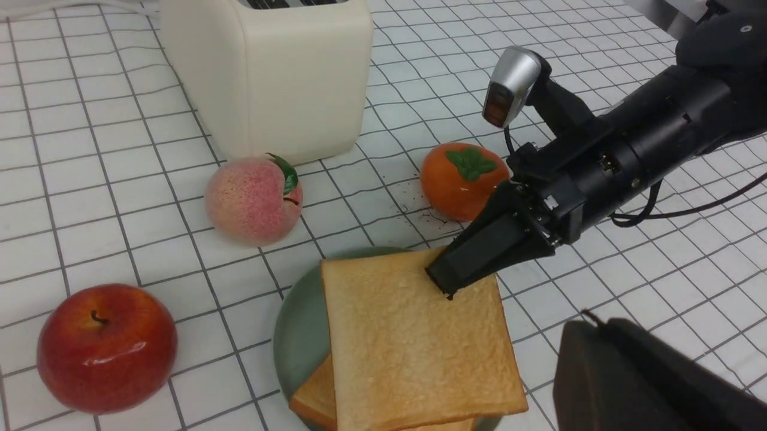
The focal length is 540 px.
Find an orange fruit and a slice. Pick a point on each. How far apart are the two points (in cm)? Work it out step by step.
Orange fruit: at (464, 171), depth ≈ 49.4 cm
Slice: at (424, 363), depth ≈ 34.0 cm
Difference across the image ≈ 14.3 cm
Depth difference = 49.4 - 34.0 = 15.4 cm
Total distance = √(difference across the image² + depth difference²) = √(14.3² + 15.4²) = 21.0 cm
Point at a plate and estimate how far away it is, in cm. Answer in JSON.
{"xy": [302, 334], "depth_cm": 41.5}
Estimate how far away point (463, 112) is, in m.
0.675
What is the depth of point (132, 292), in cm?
33.9
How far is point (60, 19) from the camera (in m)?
0.627
